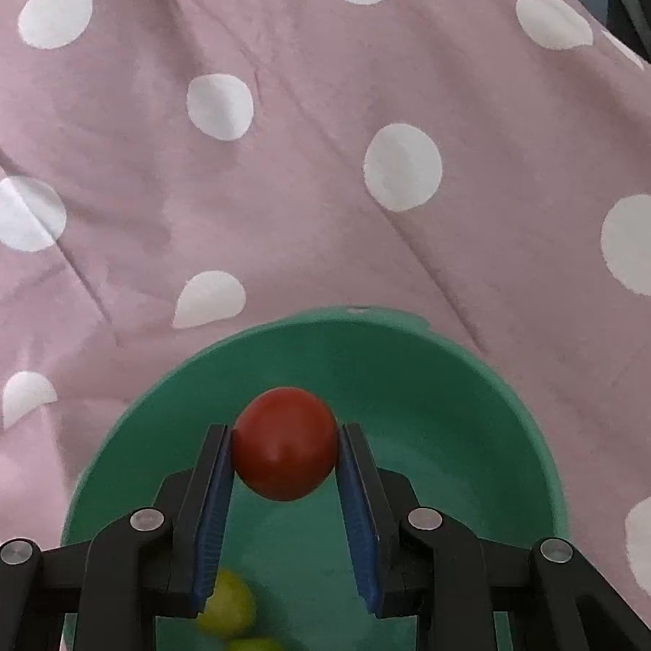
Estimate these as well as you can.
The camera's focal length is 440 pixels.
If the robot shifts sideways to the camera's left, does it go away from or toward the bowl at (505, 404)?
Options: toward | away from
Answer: away from
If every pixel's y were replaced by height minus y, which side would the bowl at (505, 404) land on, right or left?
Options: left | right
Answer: right
